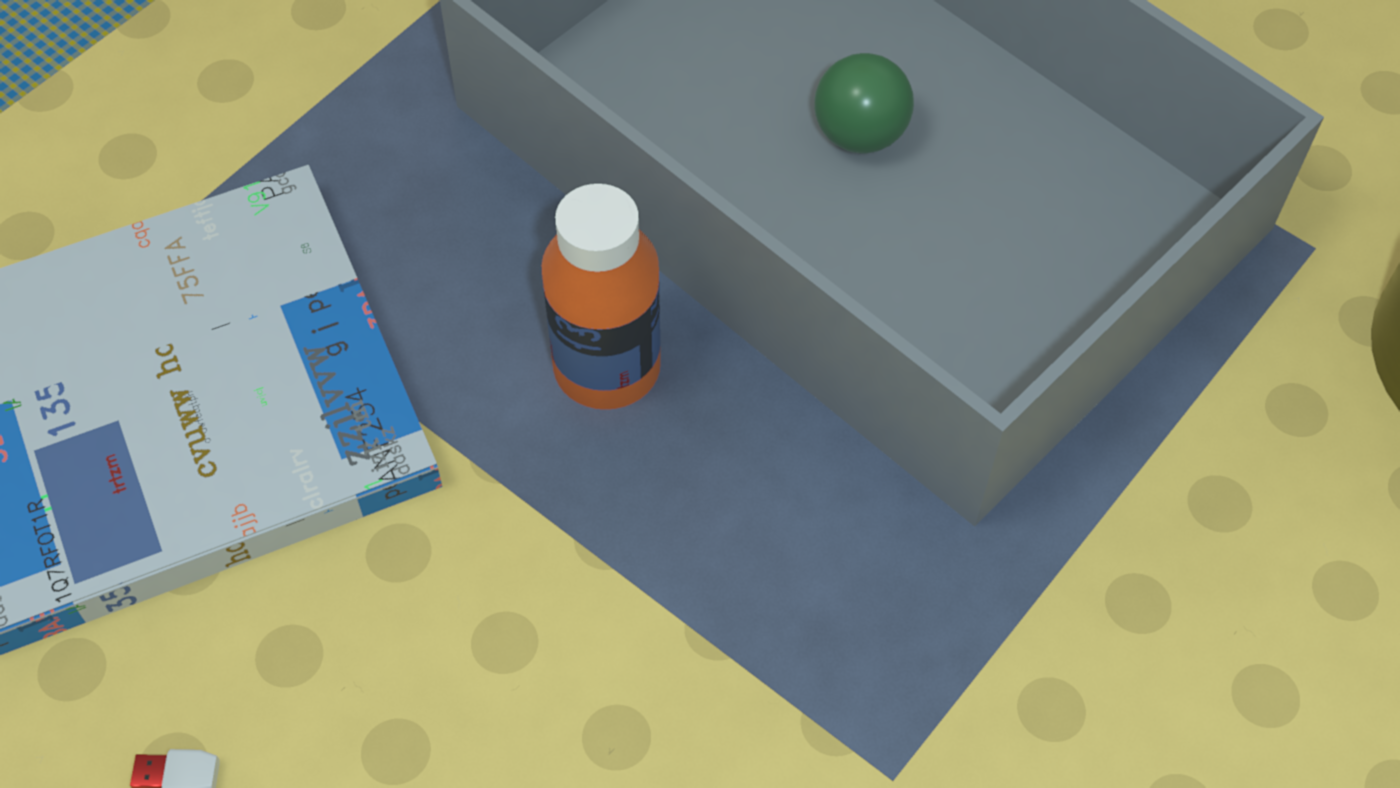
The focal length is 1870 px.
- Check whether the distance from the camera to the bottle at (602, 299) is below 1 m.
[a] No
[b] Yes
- [b] Yes
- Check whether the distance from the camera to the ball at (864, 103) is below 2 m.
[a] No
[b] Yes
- [b] Yes
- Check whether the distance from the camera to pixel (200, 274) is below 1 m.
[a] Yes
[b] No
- [a] Yes
